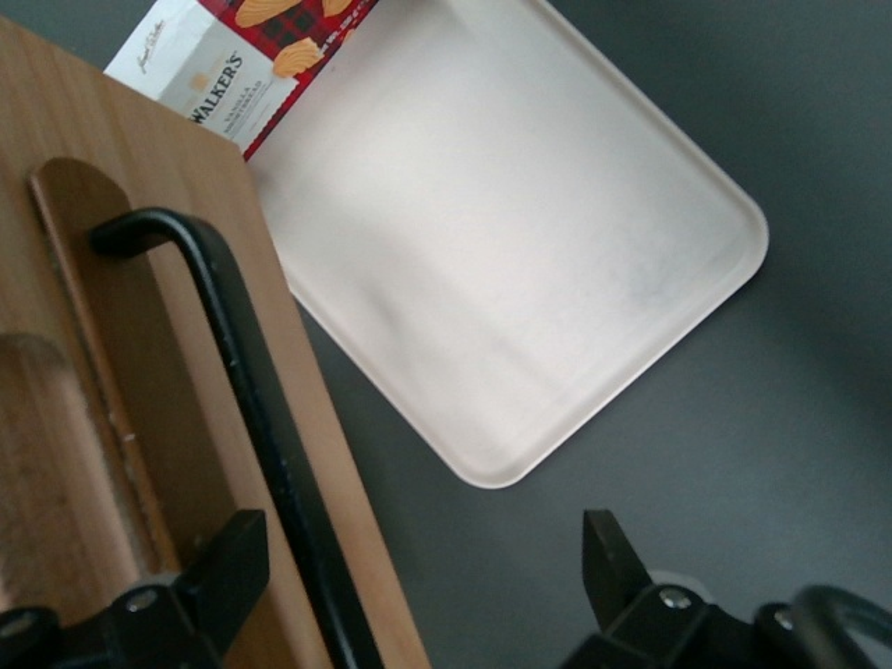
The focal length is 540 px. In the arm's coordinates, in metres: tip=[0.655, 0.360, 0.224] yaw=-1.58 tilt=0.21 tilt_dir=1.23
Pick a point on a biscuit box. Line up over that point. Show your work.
Biscuit box: pixel (229, 63)
Where the gripper would land: (505, 388)
Error right in the picture ≈ -0.162 m
Error up in the picture ≈ 0.215 m
Picture right, in the arm's axes = (cos(yaw), sin(yaw)) = (cos(-1.58), sin(-1.58)) = (-0.009, -1.000)
Picture up, in the arm's axes = (-sin(yaw), cos(yaw)) = (1.000, -0.009)
Move = error right * picture right + error up * picture up = -0.162 * (-0.009, -1.000) + 0.215 * (1.000, -0.009) = (0.216, 0.160) m
Target = tip + move = (0.655, 0.360) + (0.216, 0.160) = (0.871, 0.520) m
Distance to move = sqrt(0.216^2 + 0.160^2) = 0.269 m
Lined up before the move (within 0.02 m)? 0.269 >= 0.02, so no
